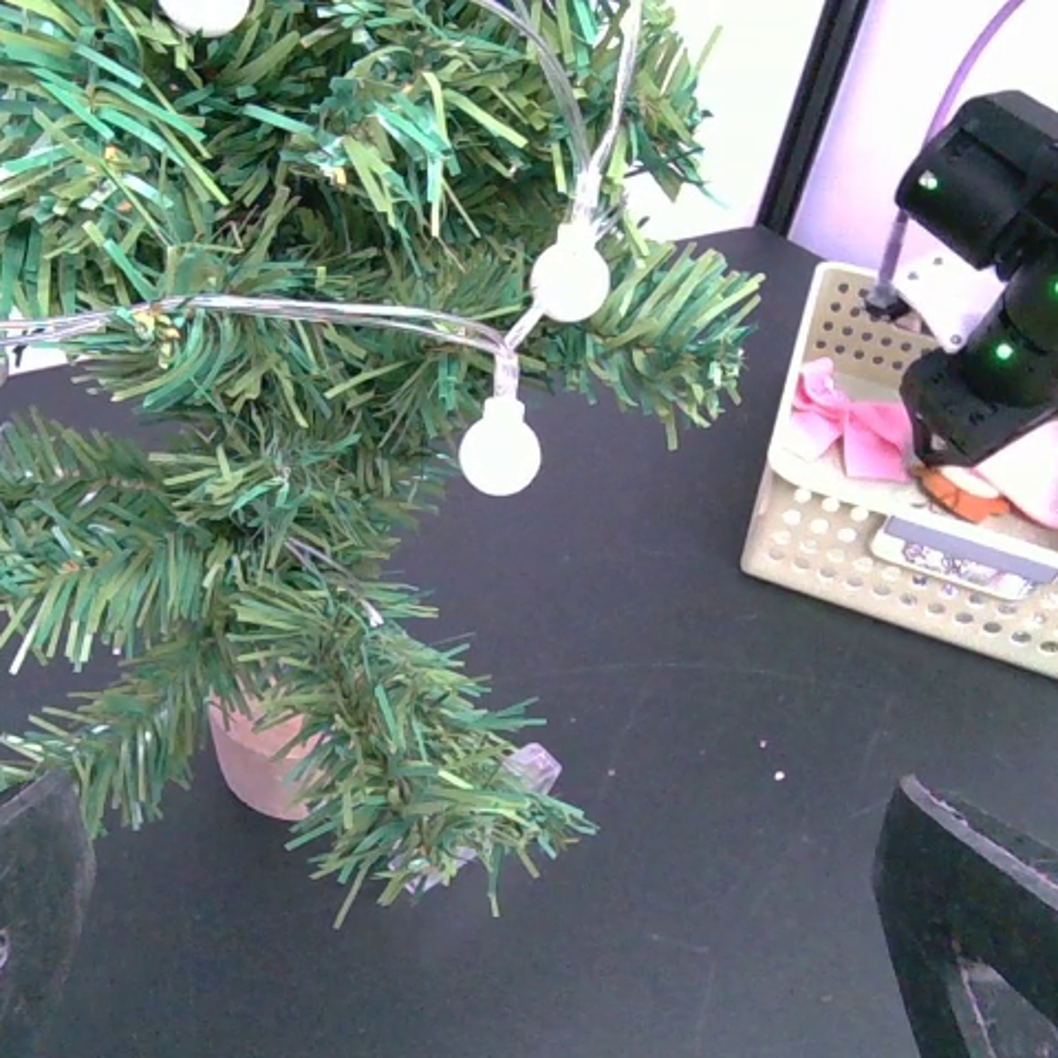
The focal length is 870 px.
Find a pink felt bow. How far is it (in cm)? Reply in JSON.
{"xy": [876, 430], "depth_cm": 60.6}
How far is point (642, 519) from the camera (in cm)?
53.0
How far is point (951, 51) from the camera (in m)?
0.759
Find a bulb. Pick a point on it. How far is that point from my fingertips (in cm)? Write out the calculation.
Where the fingertips would meet: at (487, 835), depth ≈ 9.6 cm
Bulb: at (499, 452), depth ≈ 16.7 cm
Ahead = object depth - fingertip depth = 16.7 - 9.6 = 7.1 cm
Right of the fingertips ≈ 0.3 cm
Down from the fingertips ≈ -4.9 cm
Total distance = √(ahead² + right² + down²) = √(7.1² + 0.3² + (-4.9)²) = 8.6 cm
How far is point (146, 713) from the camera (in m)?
0.267
